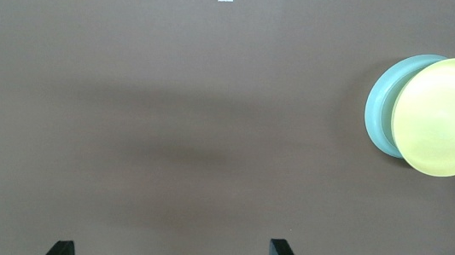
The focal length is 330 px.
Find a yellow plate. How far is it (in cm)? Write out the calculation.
Pixel: (428, 110)
Edge pixels: (427, 66), (427, 174)
Span in pixels = 174 - 66 = 108 px
Physical span ≈ 16.4 cm
Depth = focal length × physical span / span in pixels = 330 × 16.4 / 108 = 50.1 cm
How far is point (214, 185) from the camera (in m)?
0.59
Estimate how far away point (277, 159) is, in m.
0.58
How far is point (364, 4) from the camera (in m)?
0.51
